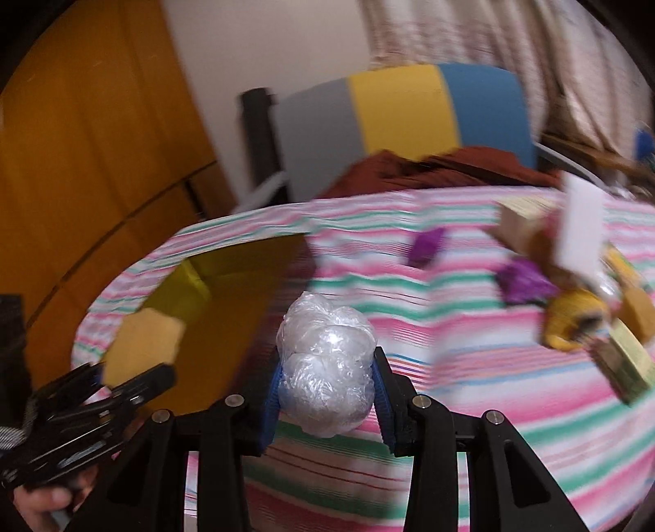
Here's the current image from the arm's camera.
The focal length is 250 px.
Along the camera's viewing axis, the point at column 132, row 140 is 27 in out.
The point at column 479, row 136 is farther from the camera than the point at column 430, row 278 by 18 in.
Of the point at column 228, row 196 and the point at column 157, row 208, the one farther from the camera is the point at column 228, row 196.
Of the point at column 152, row 226 and the point at column 485, row 196, the camera is farther from the point at column 152, row 226.
